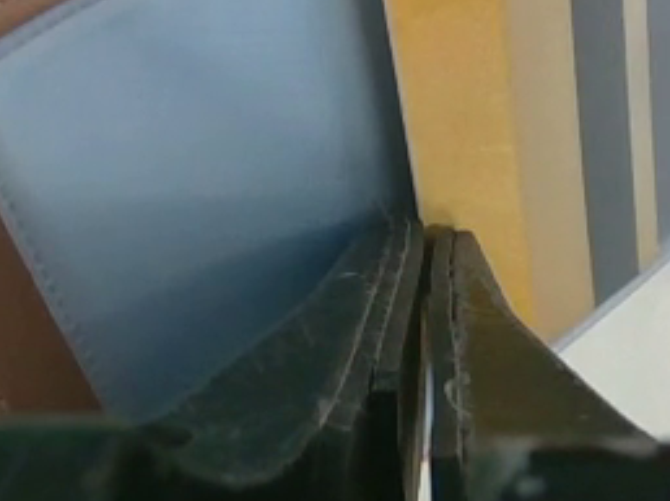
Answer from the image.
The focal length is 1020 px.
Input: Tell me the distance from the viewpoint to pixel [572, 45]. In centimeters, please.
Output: 15.5 centimeters
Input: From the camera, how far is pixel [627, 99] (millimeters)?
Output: 168 millimeters
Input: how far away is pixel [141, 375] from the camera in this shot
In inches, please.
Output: 5.0 inches
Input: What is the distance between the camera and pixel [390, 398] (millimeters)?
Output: 93 millimeters
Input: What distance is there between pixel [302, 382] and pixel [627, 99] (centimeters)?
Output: 10.2 centimeters
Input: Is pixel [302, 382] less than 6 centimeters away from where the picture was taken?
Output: No
